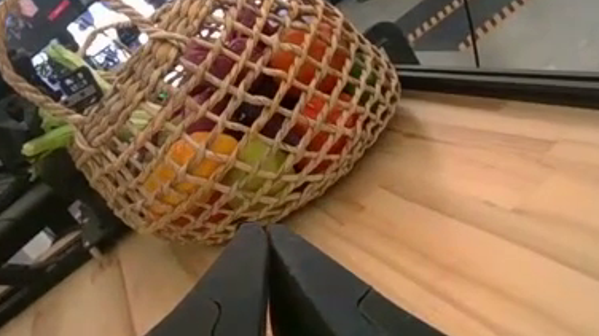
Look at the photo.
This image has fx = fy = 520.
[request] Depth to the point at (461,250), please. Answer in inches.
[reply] I'd say 14.1in.
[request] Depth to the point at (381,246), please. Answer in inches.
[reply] I'd say 15.9in.
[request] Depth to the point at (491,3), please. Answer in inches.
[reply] I'd say 116.0in.
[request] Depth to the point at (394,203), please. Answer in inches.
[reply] I'd say 17.3in.
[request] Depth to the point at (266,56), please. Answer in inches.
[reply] I'd say 16.5in.
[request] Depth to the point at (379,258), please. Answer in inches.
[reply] I'd say 15.4in.
